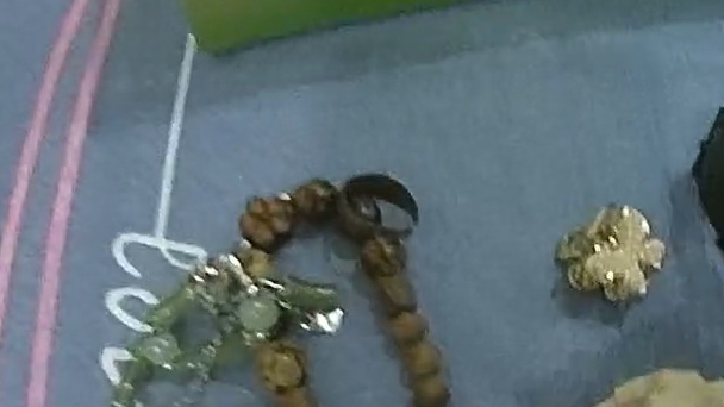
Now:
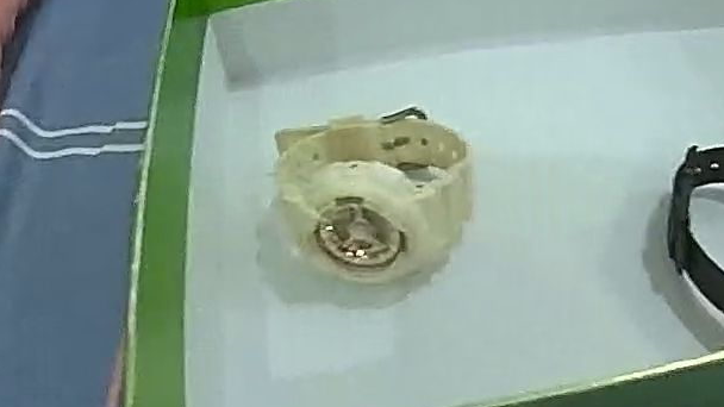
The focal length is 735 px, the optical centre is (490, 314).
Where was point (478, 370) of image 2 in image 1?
out of view
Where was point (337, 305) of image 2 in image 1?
out of view
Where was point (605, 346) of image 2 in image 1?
out of view
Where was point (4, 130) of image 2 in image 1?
out of view
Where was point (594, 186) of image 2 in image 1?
out of view
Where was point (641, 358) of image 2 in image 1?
out of view
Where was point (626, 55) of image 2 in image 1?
out of view
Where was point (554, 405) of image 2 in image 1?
out of view
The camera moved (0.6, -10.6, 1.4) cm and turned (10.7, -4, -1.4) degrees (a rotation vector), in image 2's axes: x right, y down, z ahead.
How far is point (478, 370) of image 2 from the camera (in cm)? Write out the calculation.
Match in image 1: out of view, so can't triangulate
Depth by eye ≈ 22.4 cm
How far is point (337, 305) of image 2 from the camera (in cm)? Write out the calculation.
Match in image 1: out of view, so can't triangulate
Depth by eye ≈ 23.5 cm
